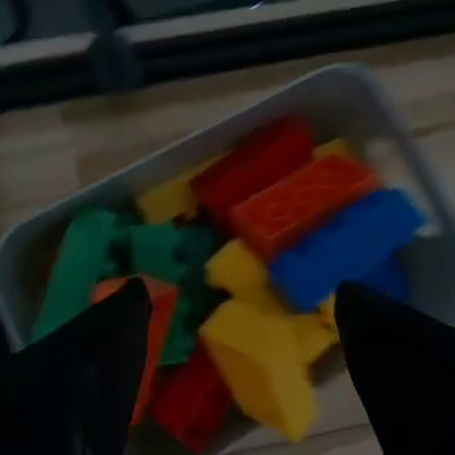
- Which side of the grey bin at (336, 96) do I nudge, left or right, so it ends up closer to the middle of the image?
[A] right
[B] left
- A
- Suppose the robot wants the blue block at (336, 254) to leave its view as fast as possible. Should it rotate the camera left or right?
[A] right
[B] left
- B
